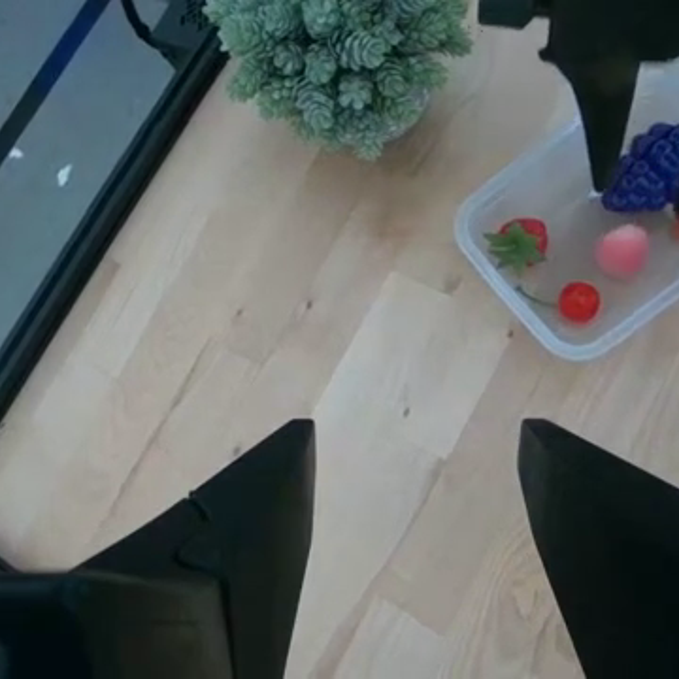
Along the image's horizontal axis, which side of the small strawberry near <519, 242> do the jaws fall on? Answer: left
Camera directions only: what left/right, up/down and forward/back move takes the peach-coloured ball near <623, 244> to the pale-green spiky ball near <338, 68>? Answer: 17.2 cm to the left, then 9.7 cm up, then 2.2 cm back
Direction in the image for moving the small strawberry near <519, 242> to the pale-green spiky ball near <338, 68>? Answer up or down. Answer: up
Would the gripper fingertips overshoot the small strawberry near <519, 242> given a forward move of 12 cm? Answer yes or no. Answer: no
